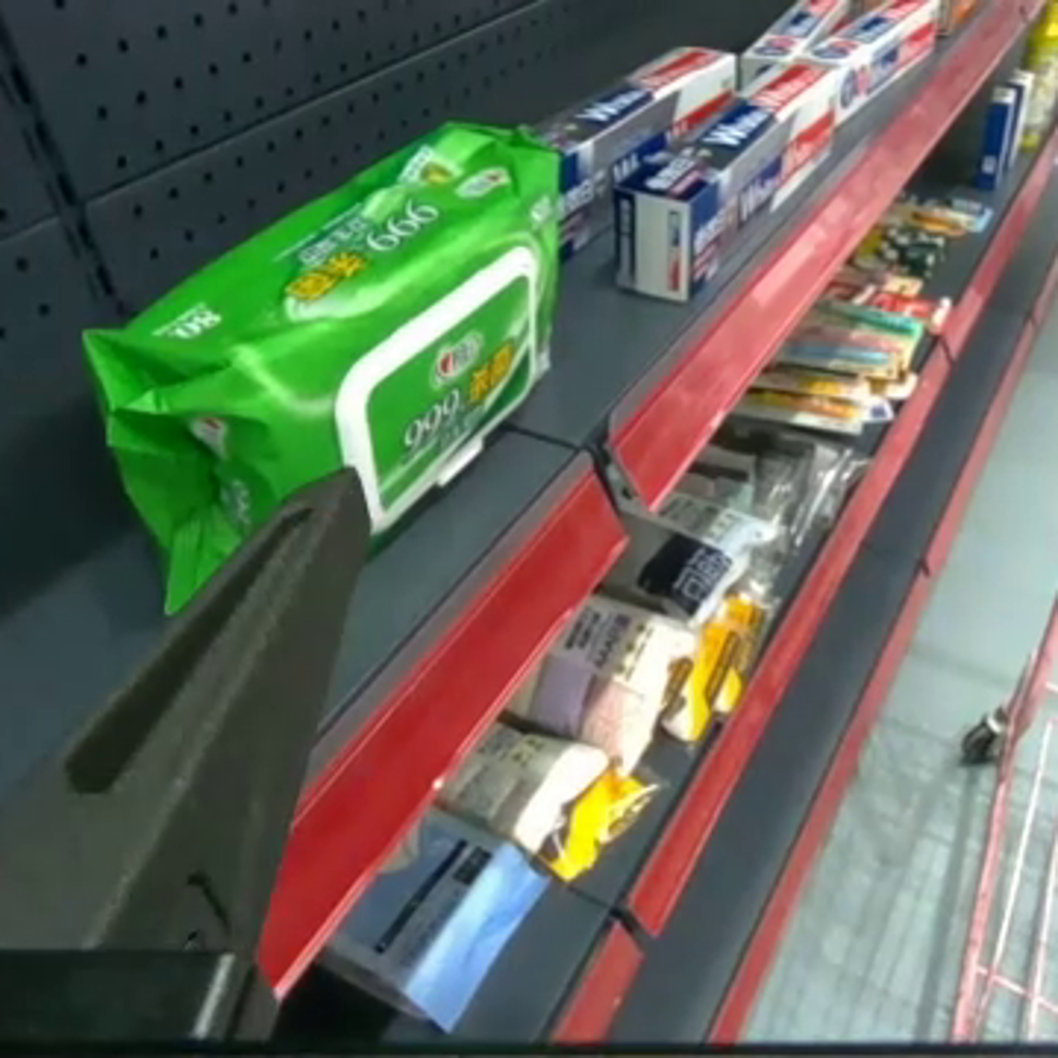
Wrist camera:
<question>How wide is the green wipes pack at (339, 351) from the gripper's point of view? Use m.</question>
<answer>Somewhere near 0.11 m.</answer>
